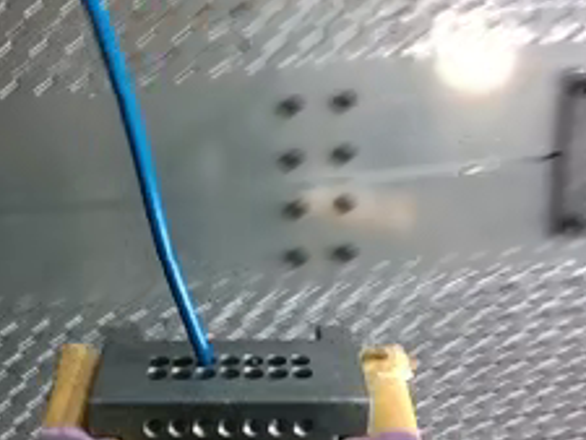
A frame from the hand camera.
How far off is the spot at pixel (545, 256) from the spot at pixel (214, 24)?
A) 16.0 inches
B) 9.8 inches
B)
How far off is the spot at pixel (459, 277) from whoever took this picture?
A) 4.8 inches
B) 9.7 inches
C) 2.3 inches
D) 19.8 inches
D)
How far is the spot at pixel (397, 170) from where the picture was taken?
A) 33.8 inches
B) 18.9 inches
B)
I'd like the distance from the camera to the spot at pixel (269, 305).
A) 11.5 inches
B) 19.3 inches
C) 32.5 inches
B)
What's the depth of the spot at pixel (214, 24) in this frame?
A) 61.0 inches
B) 114.1 inches
C) 32.6 inches
D) 17.4 inches
D)
